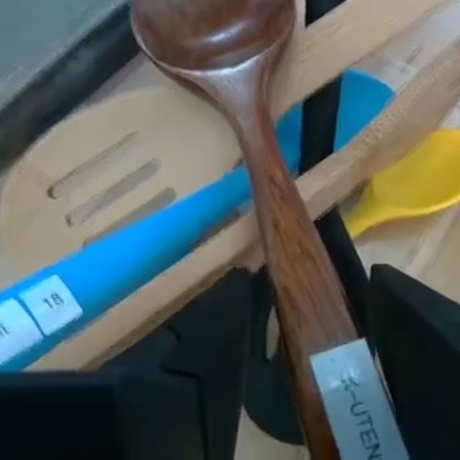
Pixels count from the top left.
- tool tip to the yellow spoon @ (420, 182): 13 cm
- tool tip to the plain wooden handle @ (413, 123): 9 cm
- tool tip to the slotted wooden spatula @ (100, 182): 10 cm
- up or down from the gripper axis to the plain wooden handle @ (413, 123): up
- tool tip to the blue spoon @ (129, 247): 5 cm
